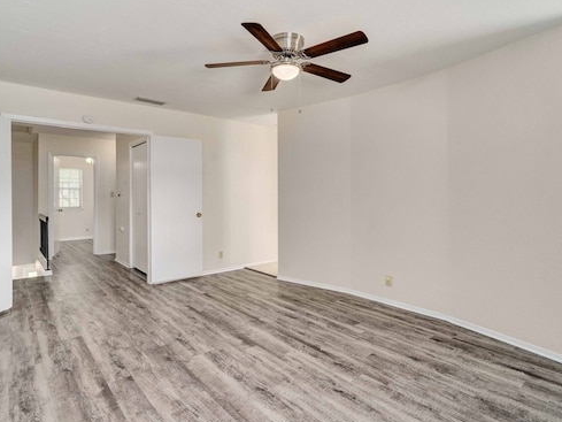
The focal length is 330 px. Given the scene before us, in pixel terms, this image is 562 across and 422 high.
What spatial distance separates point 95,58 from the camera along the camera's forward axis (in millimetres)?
2870

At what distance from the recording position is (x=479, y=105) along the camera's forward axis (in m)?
3.12

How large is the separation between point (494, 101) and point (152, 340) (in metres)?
3.68

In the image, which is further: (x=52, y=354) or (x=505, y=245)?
(x=505, y=245)

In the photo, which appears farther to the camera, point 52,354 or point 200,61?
point 200,61

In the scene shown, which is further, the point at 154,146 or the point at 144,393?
the point at 154,146

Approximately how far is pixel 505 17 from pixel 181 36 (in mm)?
2392

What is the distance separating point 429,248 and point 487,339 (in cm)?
94

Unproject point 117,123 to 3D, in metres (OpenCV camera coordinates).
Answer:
(-2.22, -1.18, 4.28)

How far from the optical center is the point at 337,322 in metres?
3.36

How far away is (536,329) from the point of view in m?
2.82

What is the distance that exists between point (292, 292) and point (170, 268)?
1826 mm

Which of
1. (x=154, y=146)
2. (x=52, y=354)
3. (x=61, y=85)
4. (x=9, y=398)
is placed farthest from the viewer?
(x=154, y=146)

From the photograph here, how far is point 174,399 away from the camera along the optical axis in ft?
6.65

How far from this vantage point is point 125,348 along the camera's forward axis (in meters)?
2.66

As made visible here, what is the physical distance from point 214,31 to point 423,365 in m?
2.97

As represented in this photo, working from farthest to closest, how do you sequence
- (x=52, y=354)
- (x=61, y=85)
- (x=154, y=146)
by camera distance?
(x=154, y=146), (x=61, y=85), (x=52, y=354)

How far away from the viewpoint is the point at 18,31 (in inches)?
93.0

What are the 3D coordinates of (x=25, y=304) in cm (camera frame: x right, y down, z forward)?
(-300, 109, 367)

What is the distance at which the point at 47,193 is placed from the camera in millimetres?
5934

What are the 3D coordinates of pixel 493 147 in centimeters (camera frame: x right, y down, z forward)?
(187, -56, 304)

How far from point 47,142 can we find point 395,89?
255 inches

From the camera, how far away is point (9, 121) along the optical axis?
3.38m
